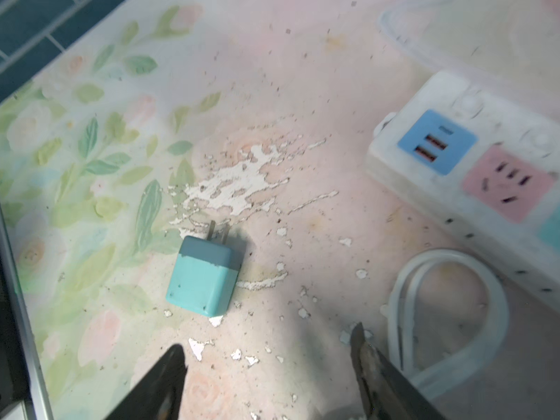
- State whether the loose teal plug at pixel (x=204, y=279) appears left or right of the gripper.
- I'm going with left.
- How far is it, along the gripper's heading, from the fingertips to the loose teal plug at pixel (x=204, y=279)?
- Around 2.5in to go.
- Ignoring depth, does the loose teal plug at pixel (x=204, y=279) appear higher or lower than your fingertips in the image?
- In the image, the loose teal plug at pixel (x=204, y=279) appears higher than the fingertips.
